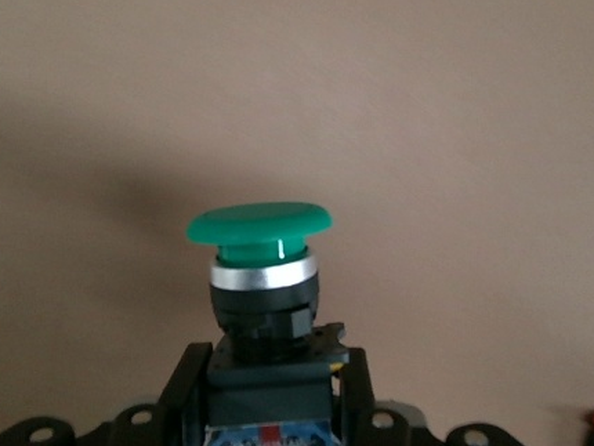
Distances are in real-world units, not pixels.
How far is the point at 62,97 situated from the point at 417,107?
22.2 cm

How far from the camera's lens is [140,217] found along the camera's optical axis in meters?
0.340

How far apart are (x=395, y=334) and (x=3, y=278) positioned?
255mm

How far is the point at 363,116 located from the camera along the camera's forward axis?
1.119 feet

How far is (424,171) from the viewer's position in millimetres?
350

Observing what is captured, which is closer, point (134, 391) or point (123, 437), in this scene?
point (123, 437)

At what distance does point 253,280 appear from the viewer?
138 millimetres

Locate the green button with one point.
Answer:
[263, 260]

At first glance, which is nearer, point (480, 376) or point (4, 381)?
point (4, 381)

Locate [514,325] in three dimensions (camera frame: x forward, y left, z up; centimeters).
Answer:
(37.4, -15.2, -7.1)

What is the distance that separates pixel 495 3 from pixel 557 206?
0.144 m

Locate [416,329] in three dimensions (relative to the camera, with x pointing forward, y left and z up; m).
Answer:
(0.368, -0.082, -0.072)

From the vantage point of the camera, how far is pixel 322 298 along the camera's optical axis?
0.359 m

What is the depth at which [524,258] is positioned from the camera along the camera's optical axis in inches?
14.42

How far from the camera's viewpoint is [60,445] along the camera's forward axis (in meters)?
0.111

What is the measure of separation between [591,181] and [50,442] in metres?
0.363

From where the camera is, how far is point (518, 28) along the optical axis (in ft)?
1.113

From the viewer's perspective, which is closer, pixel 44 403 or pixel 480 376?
pixel 44 403
